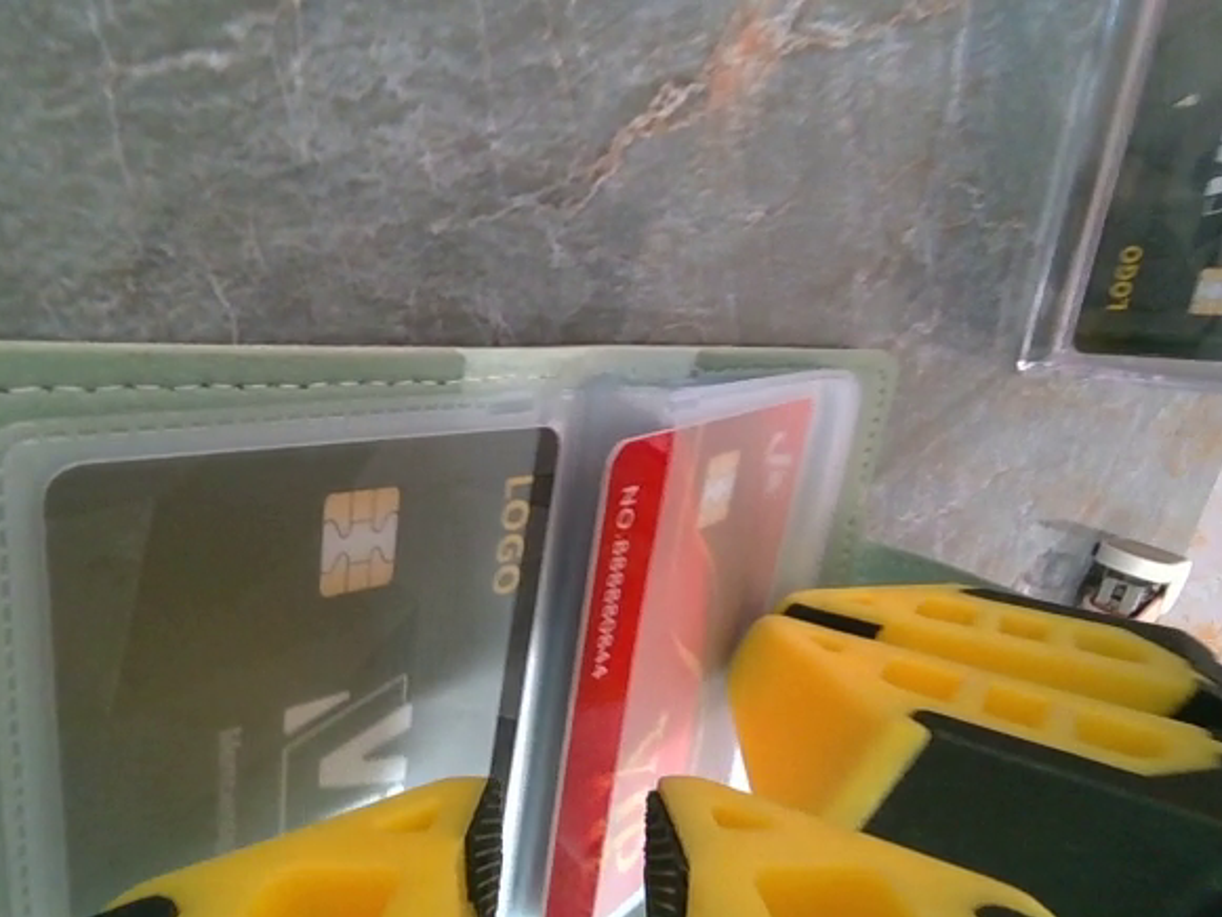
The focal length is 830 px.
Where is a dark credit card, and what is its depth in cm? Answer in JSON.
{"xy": [293, 625], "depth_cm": 8.3}
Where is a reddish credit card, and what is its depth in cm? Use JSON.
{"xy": [695, 505], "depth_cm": 11.4}
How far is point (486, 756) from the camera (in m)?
0.109
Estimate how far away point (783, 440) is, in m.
0.131
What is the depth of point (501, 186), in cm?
9.0
